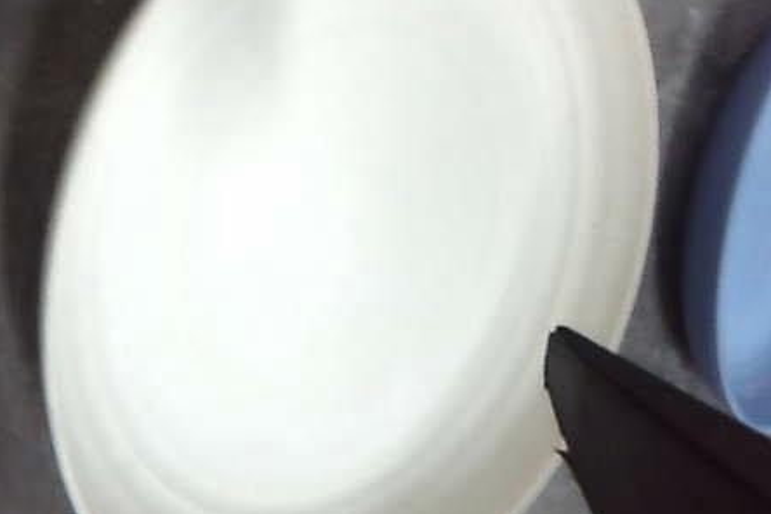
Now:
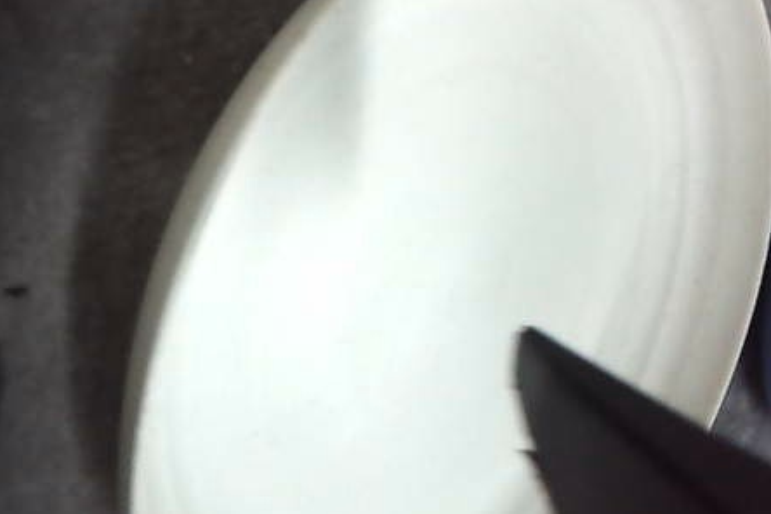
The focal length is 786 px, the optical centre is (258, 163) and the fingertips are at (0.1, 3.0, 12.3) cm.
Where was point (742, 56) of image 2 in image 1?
[613, 16]
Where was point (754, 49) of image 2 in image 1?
[623, 9]
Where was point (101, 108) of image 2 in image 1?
[24, 38]
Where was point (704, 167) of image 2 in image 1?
[592, 120]
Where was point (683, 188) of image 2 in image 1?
[575, 140]
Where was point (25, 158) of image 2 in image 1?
out of view
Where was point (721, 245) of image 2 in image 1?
[613, 192]
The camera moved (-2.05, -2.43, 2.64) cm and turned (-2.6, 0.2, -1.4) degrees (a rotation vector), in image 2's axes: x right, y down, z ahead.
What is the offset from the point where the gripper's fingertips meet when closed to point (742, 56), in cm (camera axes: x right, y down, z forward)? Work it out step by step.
In image 1: (613, 16)
Lens distortion: small
With the camera's turn undone = (613, 16) rotated by (2.6, -0.2, 1.4) degrees = (617, -12)
Parallax in x = 617 - 742 = -125 px
Pixels from centre = 617 - 258 = 359 px
Depth = (focal length * move right - pixels from centre * move ahead) / parallax = (786 * (-2.05) - 359 * 2.64) / (-125) = (-1611.3 - 947.76) / (-125) = -2559.06 / (-125) = 20.5 cm
Right of the camera = (x - centre x) * depth / focal length = (742 - 258) * 20.5 / 786 = 12.6 cm
Down from the camera = (y - centre y) * depth / focal length = (56 - 163) * 20.5 / 786 = -2.8 cm
Offset = (right, down, depth) - fingertips = (12.6, -2.8, 20.5) - (0.1, 3.0, 12.3) = (12.5, -5.8, 8.2) cm
Between the fingers? no
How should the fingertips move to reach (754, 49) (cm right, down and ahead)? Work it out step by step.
In image 1: (623, 9)
Lens distortion: small
With the camera's turn undone = (623, 9) rotated by (2.6, -0.2, 1.4) degrees = (627, -19)
Parallax in x = 627 - 754 = -127 px
Pixels from centre = 627 - 258 = 369 px
Depth = (focal length * move right - pixels from centre * move ahead) / parallax = (786 * (-2.05) - 369 * 2.64) / (-127) = (-1611.3 - 974.16) / (-127) = -2585.46 / (-127) = 20.4 cm
Right of the camera = (x - centre x) * depth / focal length = (754 - 258) * 20.4 / 786 = 12.9 cm
Down from the camera = (y - centre y) * depth / focal length = (49 - 163) * 20.4 / 786 = -3.0 cm
Offset = (right, down, depth) - fingertips = (12.9, -3.0, 20.4) - (0.1, 3.0, 12.3) = (12.8, -6.0, 8.1) cm
Between the fingers? no
